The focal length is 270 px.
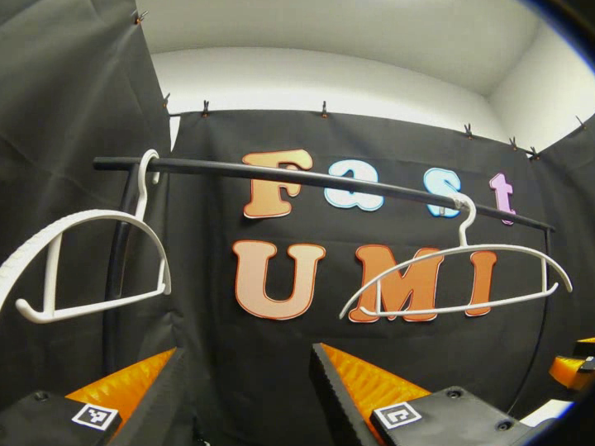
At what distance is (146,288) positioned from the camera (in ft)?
2.42

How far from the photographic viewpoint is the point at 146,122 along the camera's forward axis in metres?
0.75

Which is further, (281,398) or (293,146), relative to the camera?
(293,146)

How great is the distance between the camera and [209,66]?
1.56 m

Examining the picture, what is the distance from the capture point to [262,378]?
2.644 feet

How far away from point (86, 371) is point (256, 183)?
35.08 inches

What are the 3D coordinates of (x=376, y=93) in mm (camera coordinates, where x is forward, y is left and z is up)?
(1554, -577, 986)

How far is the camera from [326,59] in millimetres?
1627

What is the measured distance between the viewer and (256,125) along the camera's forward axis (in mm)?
1052

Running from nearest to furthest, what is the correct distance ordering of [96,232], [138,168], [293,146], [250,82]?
1. [138,168]
2. [96,232]
3. [293,146]
4. [250,82]

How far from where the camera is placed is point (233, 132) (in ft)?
3.44

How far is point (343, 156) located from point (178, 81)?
1.44 meters

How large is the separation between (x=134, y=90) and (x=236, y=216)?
0.63 meters

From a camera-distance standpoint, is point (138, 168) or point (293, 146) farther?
point (293, 146)

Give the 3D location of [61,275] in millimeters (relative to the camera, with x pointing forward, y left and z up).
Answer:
(382, 490, -126)

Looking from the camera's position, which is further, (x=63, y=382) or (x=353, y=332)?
(x=353, y=332)

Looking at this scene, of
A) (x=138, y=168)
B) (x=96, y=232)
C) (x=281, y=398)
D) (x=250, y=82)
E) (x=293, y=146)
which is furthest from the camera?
(x=250, y=82)

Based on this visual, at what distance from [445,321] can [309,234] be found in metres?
0.65

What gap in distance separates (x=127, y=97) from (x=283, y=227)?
71.6 cm

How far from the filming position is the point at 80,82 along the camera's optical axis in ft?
1.20

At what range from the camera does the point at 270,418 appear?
2.508 ft

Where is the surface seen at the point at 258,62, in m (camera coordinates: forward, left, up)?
(1.581, 0.222, 1.330)

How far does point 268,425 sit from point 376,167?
1237mm
